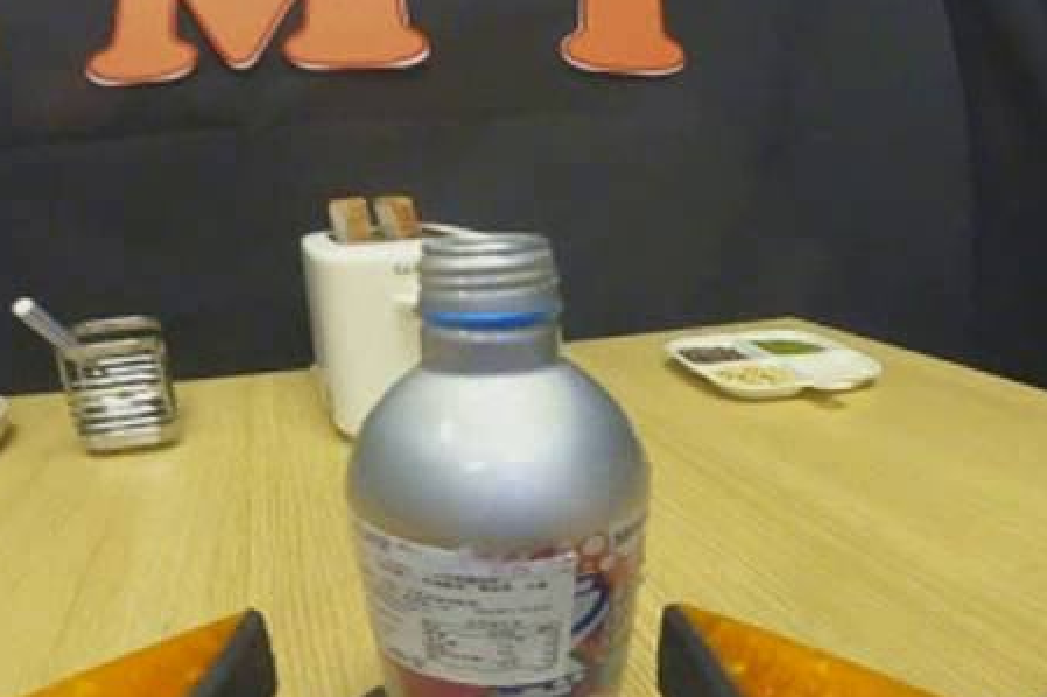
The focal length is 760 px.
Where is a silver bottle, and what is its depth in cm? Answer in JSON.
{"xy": [500, 467], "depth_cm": 14.6}
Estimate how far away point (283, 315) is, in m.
0.696
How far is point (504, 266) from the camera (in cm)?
15.0
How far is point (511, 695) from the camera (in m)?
0.159
